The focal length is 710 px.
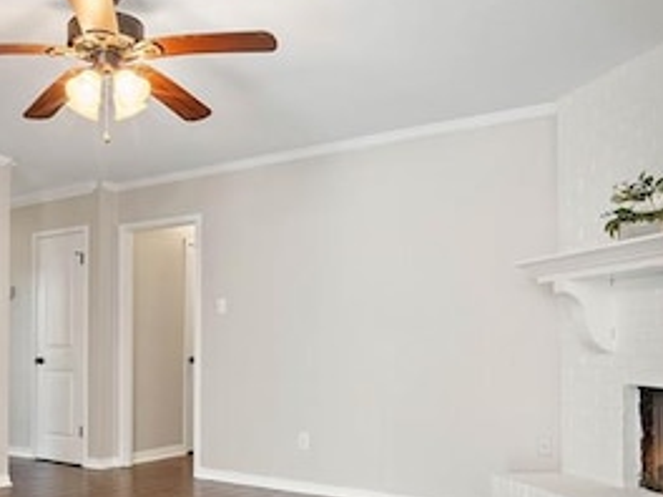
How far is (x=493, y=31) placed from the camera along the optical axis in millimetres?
3702

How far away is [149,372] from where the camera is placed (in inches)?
257

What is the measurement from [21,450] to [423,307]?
4233mm

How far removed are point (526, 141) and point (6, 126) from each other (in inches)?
130

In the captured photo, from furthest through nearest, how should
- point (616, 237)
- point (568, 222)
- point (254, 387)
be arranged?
point (254, 387)
point (568, 222)
point (616, 237)

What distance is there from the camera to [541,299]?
15.3ft

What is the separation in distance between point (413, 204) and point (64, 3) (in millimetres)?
2775

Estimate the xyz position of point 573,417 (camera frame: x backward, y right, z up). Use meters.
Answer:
(-4.32, 1.31, -0.98)

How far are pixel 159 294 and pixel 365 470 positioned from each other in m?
2.82

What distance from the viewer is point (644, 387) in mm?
3990

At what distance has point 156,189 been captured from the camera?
6179 mm

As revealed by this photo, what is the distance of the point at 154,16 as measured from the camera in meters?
3.19

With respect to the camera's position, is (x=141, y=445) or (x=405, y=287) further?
(x=141, y=445)

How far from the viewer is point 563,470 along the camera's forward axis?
4.35m

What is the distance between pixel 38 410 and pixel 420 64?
15.4 feet

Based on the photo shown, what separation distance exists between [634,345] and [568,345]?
19.1 inches

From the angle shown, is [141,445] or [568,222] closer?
[568,222]

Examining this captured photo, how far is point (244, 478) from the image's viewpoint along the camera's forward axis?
214 inches

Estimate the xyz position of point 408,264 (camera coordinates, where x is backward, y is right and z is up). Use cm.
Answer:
(-507, 47, -13)

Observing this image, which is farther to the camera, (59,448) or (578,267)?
(59,448)

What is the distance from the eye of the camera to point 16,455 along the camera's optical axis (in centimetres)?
639

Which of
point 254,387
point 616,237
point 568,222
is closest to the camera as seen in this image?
point 616,237

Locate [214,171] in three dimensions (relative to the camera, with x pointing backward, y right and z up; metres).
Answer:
(-5.89, -0.99, 0.62)
